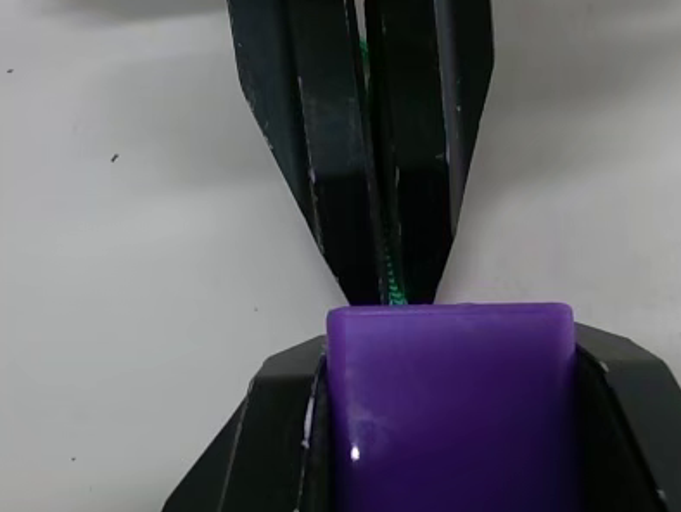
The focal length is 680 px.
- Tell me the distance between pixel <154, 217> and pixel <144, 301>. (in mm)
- 14 millimetres
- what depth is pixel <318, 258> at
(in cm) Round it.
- 11 centimetres
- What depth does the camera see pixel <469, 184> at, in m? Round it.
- 0.11 metres
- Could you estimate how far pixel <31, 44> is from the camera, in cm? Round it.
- 13 centimetres
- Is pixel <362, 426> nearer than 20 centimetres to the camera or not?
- yes
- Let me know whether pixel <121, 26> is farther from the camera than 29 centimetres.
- no
